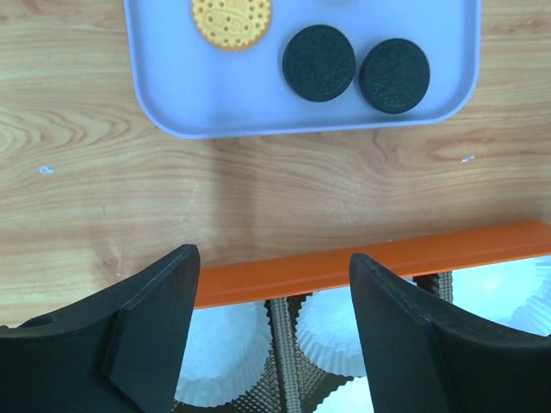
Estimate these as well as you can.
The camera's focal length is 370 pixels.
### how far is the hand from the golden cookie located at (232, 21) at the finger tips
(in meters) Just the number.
0.155

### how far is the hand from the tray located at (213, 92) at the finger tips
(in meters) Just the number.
0.137

